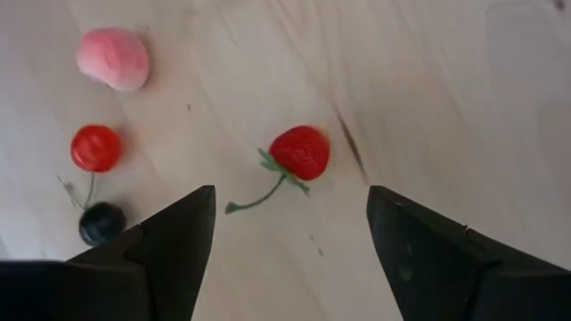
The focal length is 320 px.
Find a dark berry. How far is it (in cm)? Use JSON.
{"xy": [101, 222], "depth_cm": 17.0}
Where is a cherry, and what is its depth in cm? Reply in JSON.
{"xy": [96, 149], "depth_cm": 16.5}
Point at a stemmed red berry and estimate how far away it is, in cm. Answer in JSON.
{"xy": [301, 152], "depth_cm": 13.3}
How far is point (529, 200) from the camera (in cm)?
12.2
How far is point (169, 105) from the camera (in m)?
0.168
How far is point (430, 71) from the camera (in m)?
0.128
